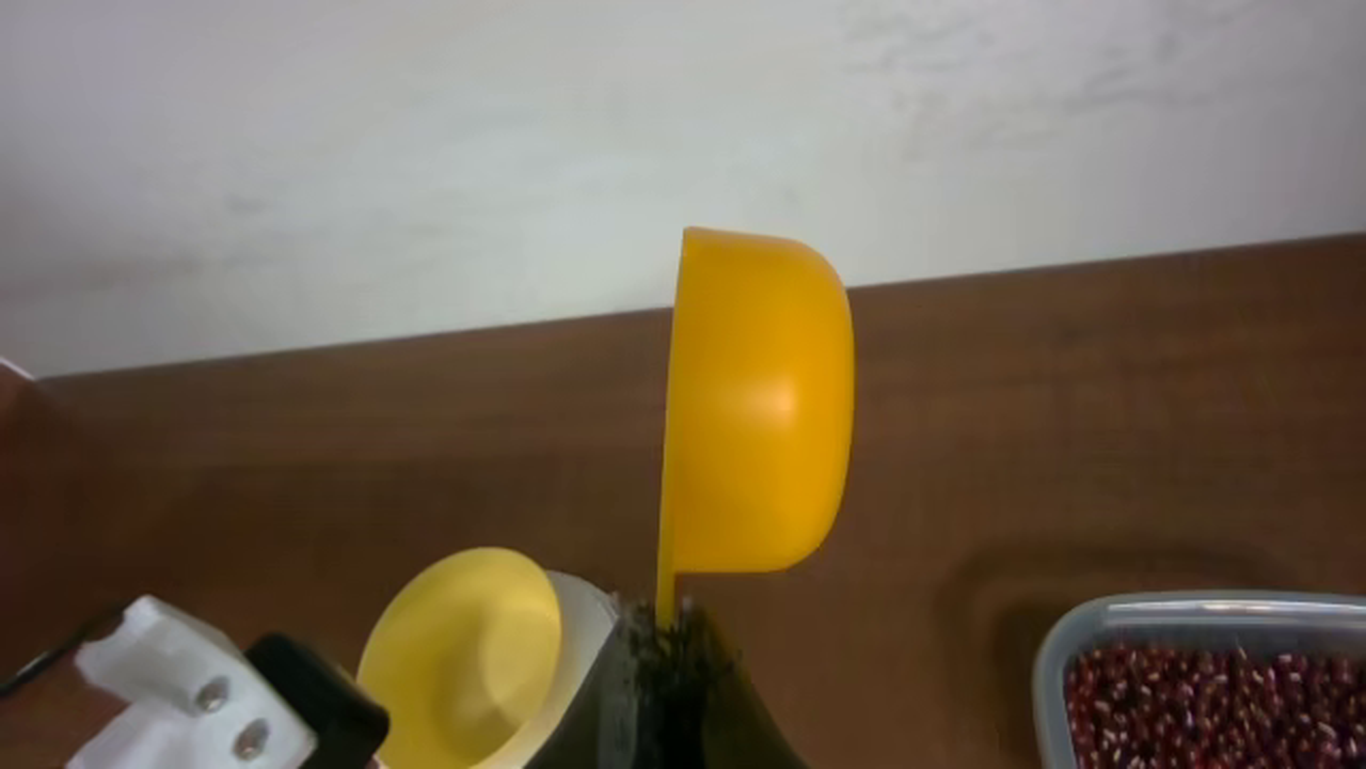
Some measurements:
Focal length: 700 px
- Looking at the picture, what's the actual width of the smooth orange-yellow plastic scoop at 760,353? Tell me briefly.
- Probably around 2.7 centimetres.
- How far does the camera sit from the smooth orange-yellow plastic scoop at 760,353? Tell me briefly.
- 9.9 centimetres.
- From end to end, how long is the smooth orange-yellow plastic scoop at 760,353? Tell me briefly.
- Looks like 5.3 centimetres.
